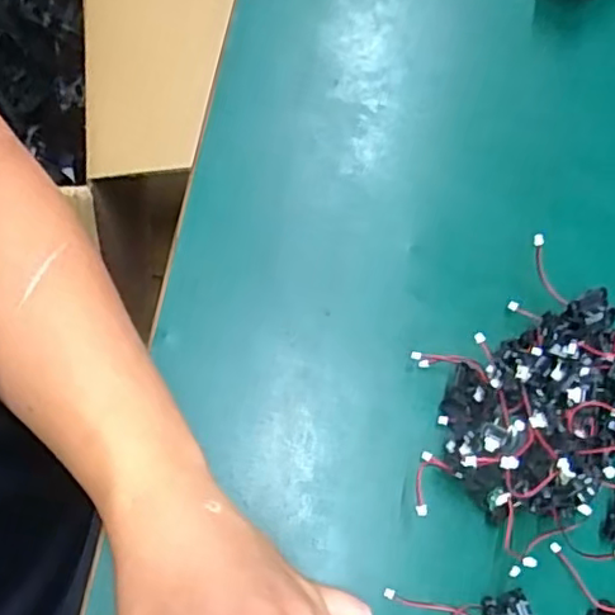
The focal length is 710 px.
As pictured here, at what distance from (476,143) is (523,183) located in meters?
0.037

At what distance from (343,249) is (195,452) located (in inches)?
6.02

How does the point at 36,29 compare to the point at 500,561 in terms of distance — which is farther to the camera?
the point at 36,29

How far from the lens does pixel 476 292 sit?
41.5cm

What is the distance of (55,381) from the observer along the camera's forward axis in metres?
0.328

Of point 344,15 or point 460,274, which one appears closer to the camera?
point 460,274

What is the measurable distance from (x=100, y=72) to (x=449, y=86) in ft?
1.401

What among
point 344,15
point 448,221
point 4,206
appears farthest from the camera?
point 344,15

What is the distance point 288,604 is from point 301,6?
1.215 feet

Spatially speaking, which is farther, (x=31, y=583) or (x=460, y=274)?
(x=460, y=274)

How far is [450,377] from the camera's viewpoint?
1.295 ft

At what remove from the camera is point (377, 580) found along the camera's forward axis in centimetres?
35.6

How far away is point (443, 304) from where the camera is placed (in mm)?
415

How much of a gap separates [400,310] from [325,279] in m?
0.047

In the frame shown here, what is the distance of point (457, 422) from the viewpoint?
14.97 inches

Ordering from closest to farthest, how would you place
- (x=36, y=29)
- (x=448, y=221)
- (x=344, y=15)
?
(x=448, y=221) < (x=344, y=15) < (x=36, y=29)

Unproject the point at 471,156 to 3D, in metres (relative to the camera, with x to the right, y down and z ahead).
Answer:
(0.098, -0.089, 0.446)

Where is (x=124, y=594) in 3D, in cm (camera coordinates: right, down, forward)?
(-8.0, 12.6, 29.7)

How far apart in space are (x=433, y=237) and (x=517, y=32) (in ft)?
0.512

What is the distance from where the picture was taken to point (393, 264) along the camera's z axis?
0.424 metres

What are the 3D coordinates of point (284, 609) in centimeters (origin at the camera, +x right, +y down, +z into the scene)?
(-1.0, 13.0, 29.1)

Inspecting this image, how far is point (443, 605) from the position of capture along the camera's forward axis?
1.152 feet

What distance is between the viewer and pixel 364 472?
0.379 m
